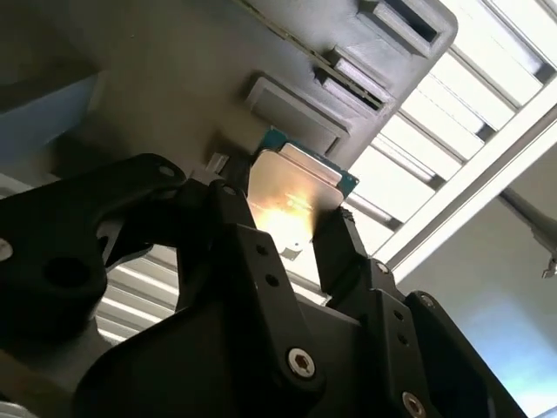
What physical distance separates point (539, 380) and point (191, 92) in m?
2.401

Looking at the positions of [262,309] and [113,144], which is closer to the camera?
[262,309]

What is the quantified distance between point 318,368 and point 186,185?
74 mm

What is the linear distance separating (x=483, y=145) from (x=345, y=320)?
7.05 inches

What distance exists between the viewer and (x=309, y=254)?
0.253m

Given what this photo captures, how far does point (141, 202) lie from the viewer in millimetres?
96

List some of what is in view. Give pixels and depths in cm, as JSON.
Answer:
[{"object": "cpu", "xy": [291, 197], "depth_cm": 14.4}]

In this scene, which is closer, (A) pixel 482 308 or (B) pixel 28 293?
(B) pixel 28 293

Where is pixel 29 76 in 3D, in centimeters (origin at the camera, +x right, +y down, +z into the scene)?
(-12.9, -6.9, 17.7)

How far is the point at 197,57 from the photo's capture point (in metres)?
0.174

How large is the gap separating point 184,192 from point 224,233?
0.081 feet

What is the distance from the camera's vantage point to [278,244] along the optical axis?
155 mm

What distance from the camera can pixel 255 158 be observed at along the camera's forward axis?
136 millimetres

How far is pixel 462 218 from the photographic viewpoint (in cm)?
23.8

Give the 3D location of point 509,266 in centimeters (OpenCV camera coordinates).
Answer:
(93.1, 23.2, 137.0)

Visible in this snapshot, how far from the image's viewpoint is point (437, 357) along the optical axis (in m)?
0.095

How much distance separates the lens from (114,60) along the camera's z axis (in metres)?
0.174

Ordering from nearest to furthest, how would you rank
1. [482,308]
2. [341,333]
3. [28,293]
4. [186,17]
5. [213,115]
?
[28,293] < [341,333] < [186,17] < [213,115] < [482,308]
